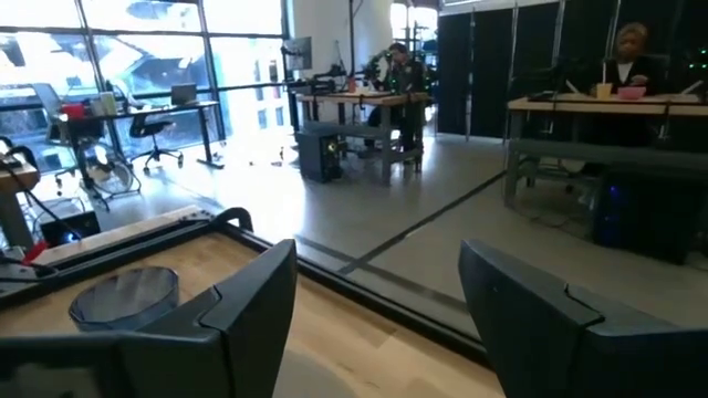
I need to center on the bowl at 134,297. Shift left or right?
The answer is left.
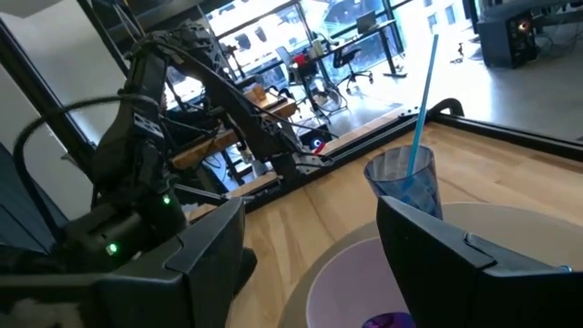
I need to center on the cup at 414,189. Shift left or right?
The answer is right.
